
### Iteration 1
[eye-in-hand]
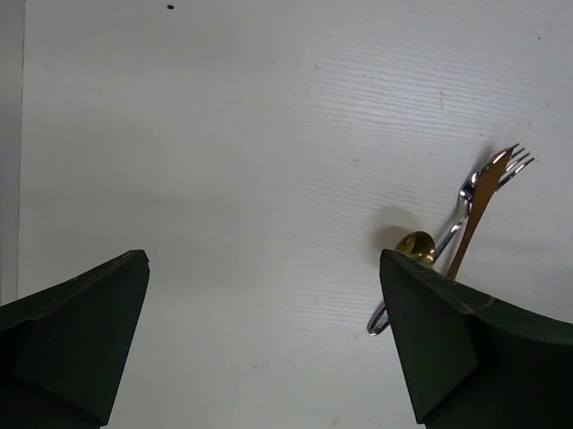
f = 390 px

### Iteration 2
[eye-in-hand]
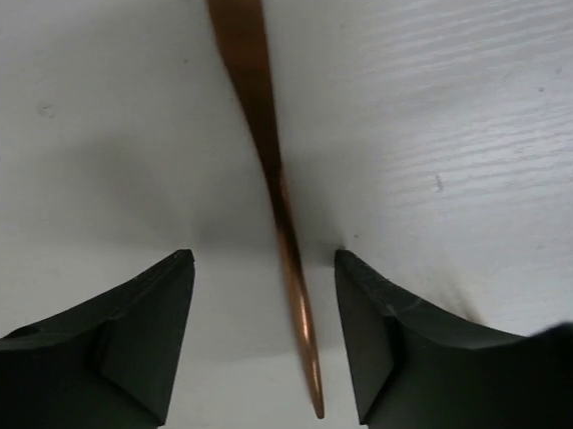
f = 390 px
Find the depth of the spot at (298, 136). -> approximately 0.125 m
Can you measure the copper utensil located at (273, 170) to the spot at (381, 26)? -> approximately 0.054 m
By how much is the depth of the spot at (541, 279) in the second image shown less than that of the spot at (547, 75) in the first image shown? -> 0.161 m
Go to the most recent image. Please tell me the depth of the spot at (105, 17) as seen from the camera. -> approximately 0.111 m
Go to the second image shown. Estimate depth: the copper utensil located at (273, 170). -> approximately 0.132 m
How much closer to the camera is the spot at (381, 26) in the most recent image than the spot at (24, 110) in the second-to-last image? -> 0.166 m
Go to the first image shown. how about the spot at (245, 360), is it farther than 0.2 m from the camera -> yes
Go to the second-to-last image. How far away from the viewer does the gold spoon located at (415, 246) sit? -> approximately 0.308 m
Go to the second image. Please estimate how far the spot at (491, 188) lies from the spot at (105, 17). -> approximately 0.130 m
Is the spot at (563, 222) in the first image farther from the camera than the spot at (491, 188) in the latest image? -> yes
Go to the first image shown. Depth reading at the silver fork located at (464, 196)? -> approximately 0.323 m
